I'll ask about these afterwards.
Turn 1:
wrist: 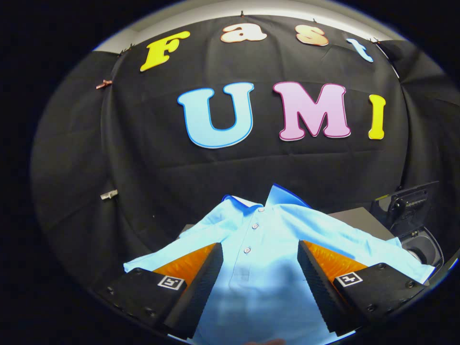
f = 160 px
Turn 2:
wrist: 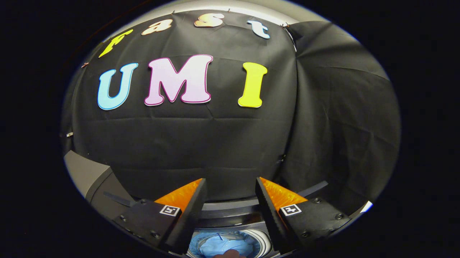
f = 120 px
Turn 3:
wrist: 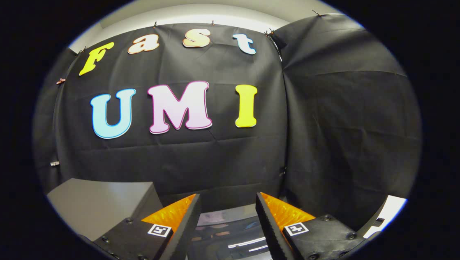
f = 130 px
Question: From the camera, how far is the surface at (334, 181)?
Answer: 59.1 cm

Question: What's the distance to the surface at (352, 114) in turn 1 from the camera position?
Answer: 54.6 cm

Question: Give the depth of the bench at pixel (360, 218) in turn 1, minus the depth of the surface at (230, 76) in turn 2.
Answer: -36.4 cm

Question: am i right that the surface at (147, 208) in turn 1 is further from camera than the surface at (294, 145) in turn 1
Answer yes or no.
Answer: Yes

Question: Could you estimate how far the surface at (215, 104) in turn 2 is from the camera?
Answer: 59.7 cm

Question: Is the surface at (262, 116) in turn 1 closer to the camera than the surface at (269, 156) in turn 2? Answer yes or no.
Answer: Yes

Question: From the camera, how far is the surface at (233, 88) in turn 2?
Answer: 59.5 cm

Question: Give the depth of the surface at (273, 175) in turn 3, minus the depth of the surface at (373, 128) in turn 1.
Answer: 39.7 cm

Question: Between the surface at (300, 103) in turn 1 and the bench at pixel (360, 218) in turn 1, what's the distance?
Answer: 58.2 cm

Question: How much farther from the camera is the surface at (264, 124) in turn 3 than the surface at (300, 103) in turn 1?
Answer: 32.8 cm

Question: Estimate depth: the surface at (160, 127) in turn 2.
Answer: 54.5 cm

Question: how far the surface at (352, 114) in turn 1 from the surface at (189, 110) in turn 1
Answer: 75.4 cm

